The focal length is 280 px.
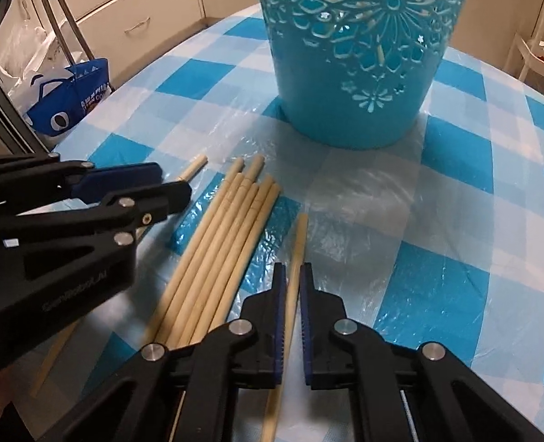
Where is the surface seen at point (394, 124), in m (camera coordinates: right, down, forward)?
(0.072, -0.056, 0.147)

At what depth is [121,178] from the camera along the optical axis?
138 millimetres

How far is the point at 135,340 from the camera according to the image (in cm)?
12.1

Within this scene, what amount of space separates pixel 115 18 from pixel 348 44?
1.203 metres

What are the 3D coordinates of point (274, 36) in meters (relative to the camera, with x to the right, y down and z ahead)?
(0.000, -0.096, 0.124)

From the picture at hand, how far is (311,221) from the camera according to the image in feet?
0.477

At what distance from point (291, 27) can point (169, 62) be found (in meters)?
0.192

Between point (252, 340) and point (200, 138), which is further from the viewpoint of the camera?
point (200, 138)

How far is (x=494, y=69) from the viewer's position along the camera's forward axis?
0.207 m

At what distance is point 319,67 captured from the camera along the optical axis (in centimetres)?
11.9

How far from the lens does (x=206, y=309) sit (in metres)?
0.126

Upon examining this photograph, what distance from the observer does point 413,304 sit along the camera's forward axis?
117mm

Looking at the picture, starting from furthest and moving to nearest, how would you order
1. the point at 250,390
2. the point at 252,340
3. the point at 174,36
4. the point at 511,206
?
the point at 174,36 > the point at 511,206 > the point at 250,390 > the point at 252,340

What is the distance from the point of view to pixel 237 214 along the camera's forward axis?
0.492 feet

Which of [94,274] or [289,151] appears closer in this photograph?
[94,274]

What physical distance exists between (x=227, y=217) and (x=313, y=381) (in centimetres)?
10.0

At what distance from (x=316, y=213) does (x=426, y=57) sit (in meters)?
0.100

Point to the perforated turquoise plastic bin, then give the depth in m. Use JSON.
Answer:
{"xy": [360, 36], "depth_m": 0.095}
